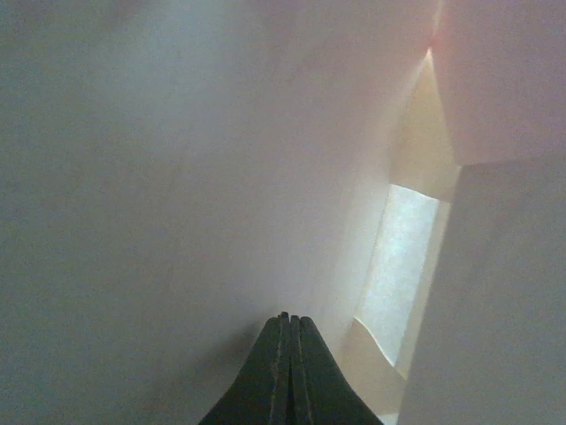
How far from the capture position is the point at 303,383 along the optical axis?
0.203ft

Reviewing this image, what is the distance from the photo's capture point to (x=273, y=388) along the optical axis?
6.1 centimetres

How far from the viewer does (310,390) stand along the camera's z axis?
5.9cm

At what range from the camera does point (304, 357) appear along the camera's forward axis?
70 millimetres

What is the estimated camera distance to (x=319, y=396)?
0.058 meters

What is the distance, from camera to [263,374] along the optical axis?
0.064m

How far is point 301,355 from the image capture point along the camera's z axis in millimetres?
71

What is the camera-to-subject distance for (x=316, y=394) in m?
0.057
